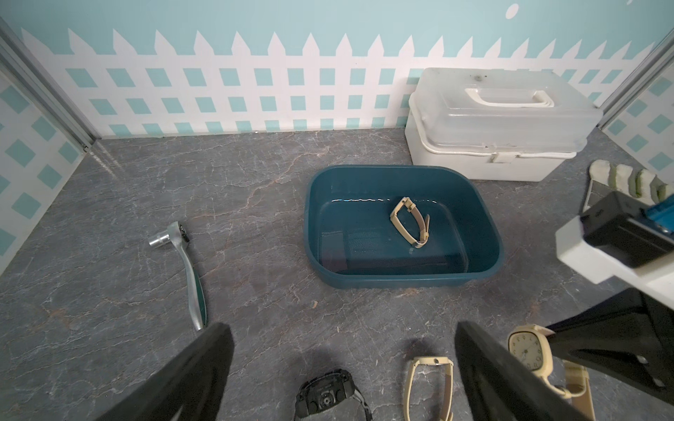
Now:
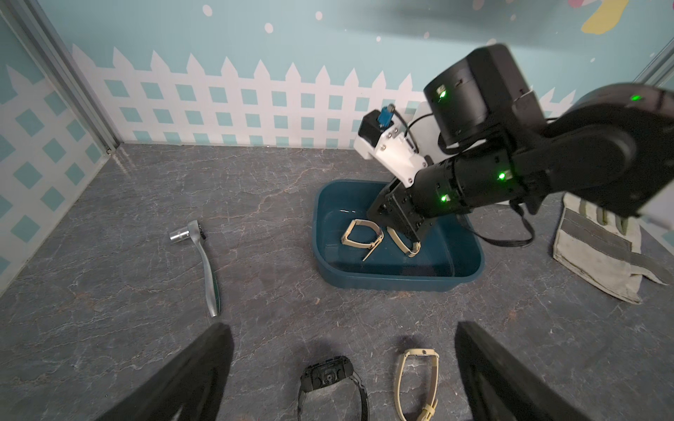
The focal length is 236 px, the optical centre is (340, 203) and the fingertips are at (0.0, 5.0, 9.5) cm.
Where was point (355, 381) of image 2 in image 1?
[357, 400]
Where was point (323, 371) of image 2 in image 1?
[320, 393]
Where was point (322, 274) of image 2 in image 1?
[319, 274]
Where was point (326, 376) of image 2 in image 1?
[323, 399]
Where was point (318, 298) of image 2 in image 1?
[315, 300]
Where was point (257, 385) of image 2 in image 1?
[250, 404]
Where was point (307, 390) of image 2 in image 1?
[302, 415]
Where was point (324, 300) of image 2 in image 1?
[322, 303]
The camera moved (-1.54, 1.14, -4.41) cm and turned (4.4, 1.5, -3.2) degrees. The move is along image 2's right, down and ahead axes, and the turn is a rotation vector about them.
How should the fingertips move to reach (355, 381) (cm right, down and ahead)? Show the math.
Match in image 1: (357, 400)
Lens distortion: small
Without the rotation = (357, 400) rotated by (-4.4, -1.5, 3.2) degrees = (339, 433)
Disparity in y = 433 - 381 = 52 px
Pixels from centre = 433 - 203 = 230 px
Depth = (focal length * move down - pixels from centre * move ahead) / disparity = (236 * 1.14 - 230 * (-4.41)) / 52 = (269.04 - (-1014.3)) / 52 = 1283.34 / 52 = 24.7 cm
Right of the camera ≈ 1.5 cm
Down from the camera ≈ 17.5 cm
Offset = (right, down, depth) - fingertips = (1.5, 17.5, 24.7) - (0.0, 5.0, 9.5) = (1.5, 12.5, 15.2) cm
Between the fingers? no
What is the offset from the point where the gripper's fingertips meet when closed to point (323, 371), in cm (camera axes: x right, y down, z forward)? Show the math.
Match in image 1: (320, 393)
Lens distortion: small
Without the rotation = (320, 393) rotated by (-4.4, -1.5, 3.2) degrees = (300, 424)
Disparity in y = 424 - 371 = 53 px
Pixels from centre = 424 - 203 = 221 px
Depth = (focal length * move down - pixels from centre * move ahead) / disparity = (236 * 1.14 - 221 * (-4.41)) / 53 = (269.04 - (-974.61)) / 53 = 1243.65 / 53 = 23.5 cm
Right of the camera ≈ -1.6 cm
Down from the camera ≈ 15.7 cm
Offset = (right, down, depth) - fingertips = (-1.6, 15.7, 23.5) - (0.0, 5.0, 9.5) = (-1.6, 10.7, 14.0) cm
Between the fingers? no
